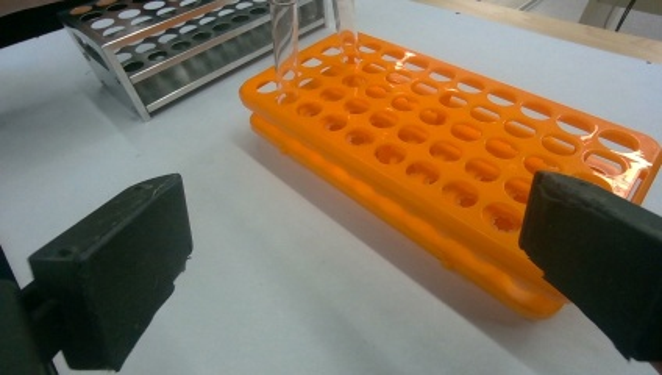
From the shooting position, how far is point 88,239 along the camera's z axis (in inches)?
2.32

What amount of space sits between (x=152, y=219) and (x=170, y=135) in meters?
0.252

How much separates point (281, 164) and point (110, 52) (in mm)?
162

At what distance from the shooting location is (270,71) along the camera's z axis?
0.263 meters

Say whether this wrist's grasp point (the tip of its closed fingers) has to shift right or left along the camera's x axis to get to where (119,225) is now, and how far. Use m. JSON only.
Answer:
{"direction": "left", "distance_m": 0.048}

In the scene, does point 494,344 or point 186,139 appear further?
point 186,139

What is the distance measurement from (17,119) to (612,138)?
486 millimetres

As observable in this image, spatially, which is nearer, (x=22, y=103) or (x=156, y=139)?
(x=156, y=139)

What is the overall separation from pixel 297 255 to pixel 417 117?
0.114 metres

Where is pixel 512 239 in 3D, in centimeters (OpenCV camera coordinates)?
(8.3, 2.3, 15.3)

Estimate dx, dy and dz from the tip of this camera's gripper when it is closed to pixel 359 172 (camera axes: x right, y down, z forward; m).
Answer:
(0.008, -0.017, 0.081)

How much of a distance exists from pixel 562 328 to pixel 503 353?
1.41 inches

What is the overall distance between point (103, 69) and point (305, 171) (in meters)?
0.214

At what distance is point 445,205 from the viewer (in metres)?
0.167

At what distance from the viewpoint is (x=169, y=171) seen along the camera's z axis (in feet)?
0.873

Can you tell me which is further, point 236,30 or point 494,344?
point 236,30

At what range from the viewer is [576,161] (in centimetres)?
18.1

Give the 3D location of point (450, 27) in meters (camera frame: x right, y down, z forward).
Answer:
(0.142, -0.189, 0.396)

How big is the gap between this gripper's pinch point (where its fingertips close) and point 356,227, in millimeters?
111

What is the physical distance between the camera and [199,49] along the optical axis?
1.029 ft

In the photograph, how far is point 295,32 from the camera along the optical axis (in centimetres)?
19.7

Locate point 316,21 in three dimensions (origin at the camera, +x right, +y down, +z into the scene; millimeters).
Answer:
(-16, -199, 402)

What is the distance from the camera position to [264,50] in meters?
0.370

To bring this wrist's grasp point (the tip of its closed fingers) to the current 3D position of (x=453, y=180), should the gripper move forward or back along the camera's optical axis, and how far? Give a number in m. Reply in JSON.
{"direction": "forward", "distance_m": 0.065}

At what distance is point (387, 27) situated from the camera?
1.334 ft

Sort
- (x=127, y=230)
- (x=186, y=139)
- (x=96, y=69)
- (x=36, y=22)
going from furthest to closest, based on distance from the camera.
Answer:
1. (x=36, y=22)
2. (x=96, y=69)
3. (x=186, y=139)
4. (x=127, y=230)

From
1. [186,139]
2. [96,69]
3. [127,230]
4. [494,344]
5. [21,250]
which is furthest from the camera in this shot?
[96,69]
